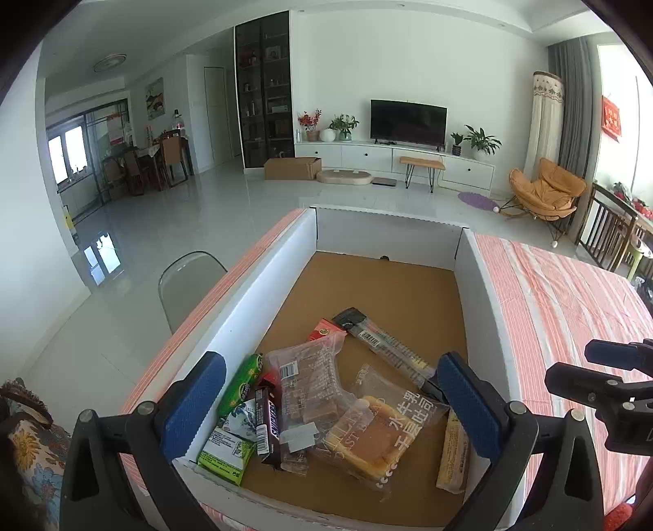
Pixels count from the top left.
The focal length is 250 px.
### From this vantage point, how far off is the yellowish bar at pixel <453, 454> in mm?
190

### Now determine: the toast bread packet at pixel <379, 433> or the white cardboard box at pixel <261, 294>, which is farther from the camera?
white cardboard box

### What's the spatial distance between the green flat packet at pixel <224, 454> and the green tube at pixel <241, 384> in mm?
88

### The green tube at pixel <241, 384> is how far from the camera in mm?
265

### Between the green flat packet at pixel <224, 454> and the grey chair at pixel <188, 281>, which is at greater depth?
grey chair

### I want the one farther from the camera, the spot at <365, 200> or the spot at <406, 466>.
spot at <365, 200>

